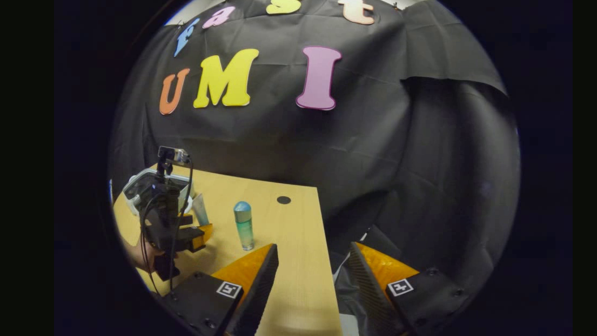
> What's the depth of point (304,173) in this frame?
I'd say 0.819 metres.
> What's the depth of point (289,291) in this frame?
I'd say 0.290 metres.
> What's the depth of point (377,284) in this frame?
I'd say 0.069 metres.
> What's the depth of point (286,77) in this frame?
I'd say 0.649 metres.
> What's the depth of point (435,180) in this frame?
I'd say 0.588 metres.
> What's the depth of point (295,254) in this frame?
I'd say 0.413 metres.
